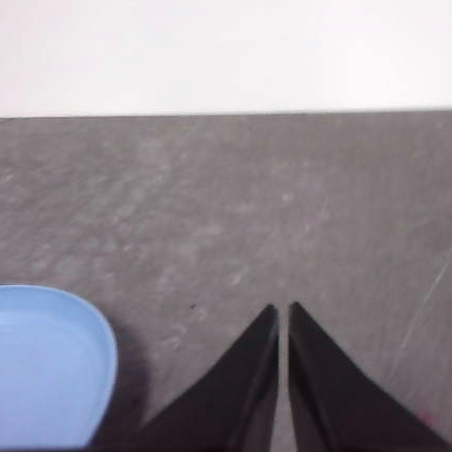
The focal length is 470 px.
For a straight-on approach to the blue plate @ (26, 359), shift the end effector 16.0 cm left and 12.5 cm down.
Moving straight along its axis, the tool tip reaches the level of the blue plate after 13.9 cm.
